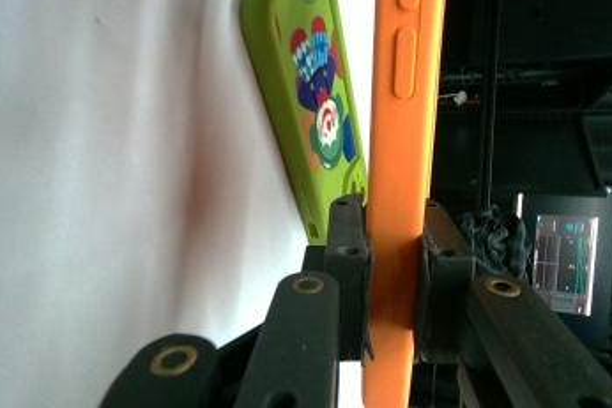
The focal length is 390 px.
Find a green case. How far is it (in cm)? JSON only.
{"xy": [290, 29], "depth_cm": 16.4}
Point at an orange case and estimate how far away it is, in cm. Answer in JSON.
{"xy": [409, 2], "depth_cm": 6.9}
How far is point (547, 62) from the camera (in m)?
1.174
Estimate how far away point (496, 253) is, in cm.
101.6
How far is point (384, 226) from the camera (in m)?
0.081
